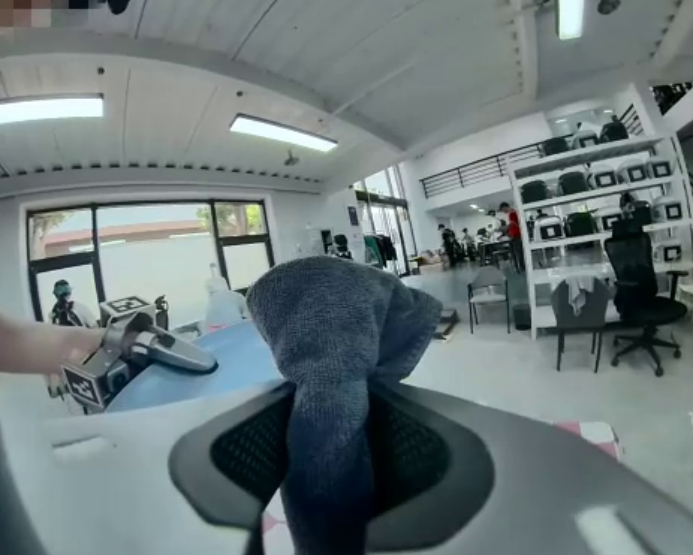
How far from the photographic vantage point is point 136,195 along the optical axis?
2145mm

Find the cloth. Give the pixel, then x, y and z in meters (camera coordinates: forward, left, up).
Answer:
(330, 386), at (0.088, 0.006, -0.045)

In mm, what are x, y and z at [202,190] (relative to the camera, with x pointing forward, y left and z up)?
(2765, 2047, 1236)

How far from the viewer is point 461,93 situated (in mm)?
2065

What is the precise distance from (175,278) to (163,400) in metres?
3.207

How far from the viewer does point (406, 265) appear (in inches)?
229.24

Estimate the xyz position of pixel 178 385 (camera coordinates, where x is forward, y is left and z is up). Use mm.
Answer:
(216, 196, -130)

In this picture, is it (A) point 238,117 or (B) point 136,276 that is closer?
(A) point 238,117

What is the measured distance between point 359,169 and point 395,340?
4097 millimetres

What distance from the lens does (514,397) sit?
1.376 m

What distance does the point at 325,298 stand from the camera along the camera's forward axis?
9.8 cm

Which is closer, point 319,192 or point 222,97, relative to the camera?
point 222,97

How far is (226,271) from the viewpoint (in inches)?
123.81

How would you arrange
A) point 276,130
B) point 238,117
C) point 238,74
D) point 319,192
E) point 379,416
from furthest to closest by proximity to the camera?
1. point 319,192
2. point 276,130
3. point 238,117
4. point 238,74
5. point 379,416

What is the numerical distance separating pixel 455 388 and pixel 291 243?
9.977 feet

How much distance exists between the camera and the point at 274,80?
150.6 centimetres

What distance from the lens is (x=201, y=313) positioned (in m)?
2.828

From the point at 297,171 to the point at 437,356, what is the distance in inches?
140.16
